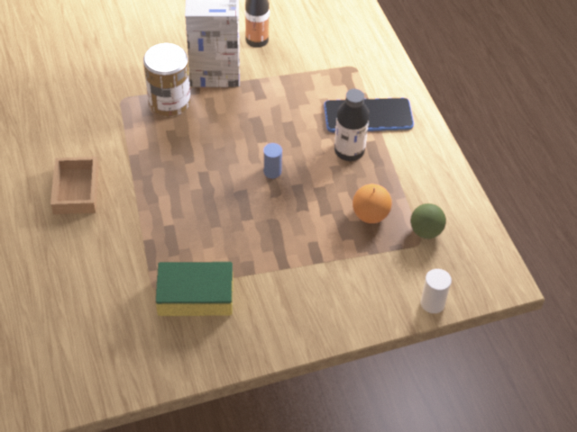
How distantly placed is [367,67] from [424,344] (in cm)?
66.4

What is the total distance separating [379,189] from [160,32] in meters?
0.568

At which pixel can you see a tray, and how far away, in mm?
(75,185), 1723 mm

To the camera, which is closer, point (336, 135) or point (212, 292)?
point (212, 292)

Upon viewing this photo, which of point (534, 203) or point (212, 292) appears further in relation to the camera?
point (534, 203)

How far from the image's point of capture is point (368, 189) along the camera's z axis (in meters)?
1.662

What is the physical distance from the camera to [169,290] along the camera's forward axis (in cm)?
155.7

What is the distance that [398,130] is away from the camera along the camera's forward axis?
5.959 ft

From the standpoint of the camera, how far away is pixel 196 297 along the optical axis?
5.085 feet

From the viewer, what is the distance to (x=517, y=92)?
273.3 centimetres

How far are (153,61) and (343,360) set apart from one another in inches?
23.49

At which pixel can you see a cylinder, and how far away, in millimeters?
(272, 160), 1710 millimeters

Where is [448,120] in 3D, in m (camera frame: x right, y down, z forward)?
(0.407, -0.244, 2.666)

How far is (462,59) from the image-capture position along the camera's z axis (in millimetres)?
2803

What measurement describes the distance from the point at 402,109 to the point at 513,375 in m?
0.703

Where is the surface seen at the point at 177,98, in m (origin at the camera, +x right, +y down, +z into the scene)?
(-0.190, -0.201, 1.792)

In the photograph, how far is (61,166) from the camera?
173.7 cm

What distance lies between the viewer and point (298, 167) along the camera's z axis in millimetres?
1761

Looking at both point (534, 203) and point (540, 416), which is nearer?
point (540, 416)
